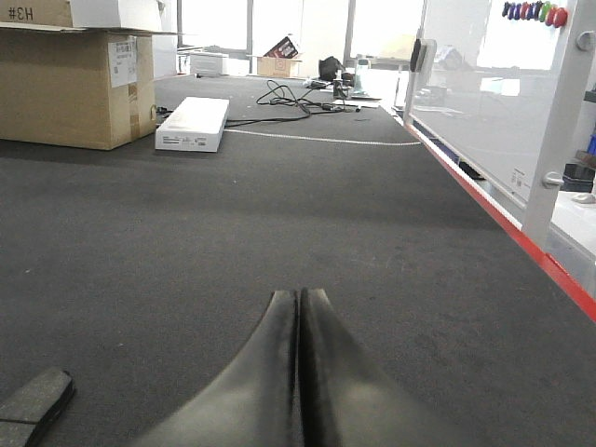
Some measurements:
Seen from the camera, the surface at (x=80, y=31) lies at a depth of 87cm.
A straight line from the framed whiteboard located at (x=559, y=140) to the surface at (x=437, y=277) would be 31cm long.
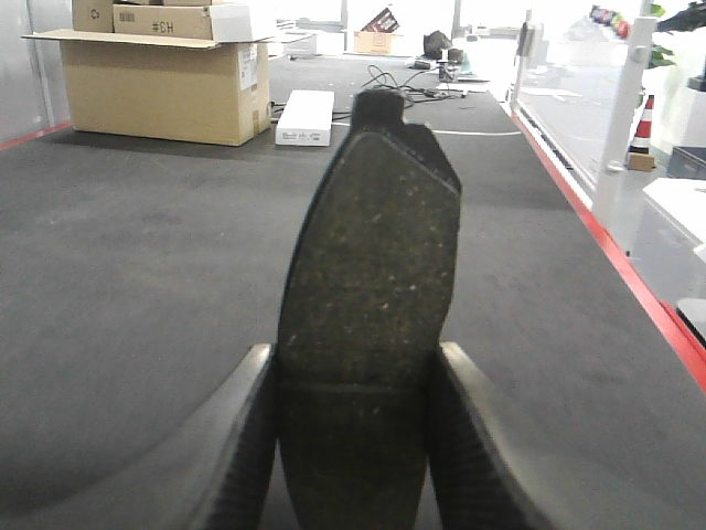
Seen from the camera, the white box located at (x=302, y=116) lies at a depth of 152cm.
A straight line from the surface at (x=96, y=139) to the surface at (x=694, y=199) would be 198cm long.
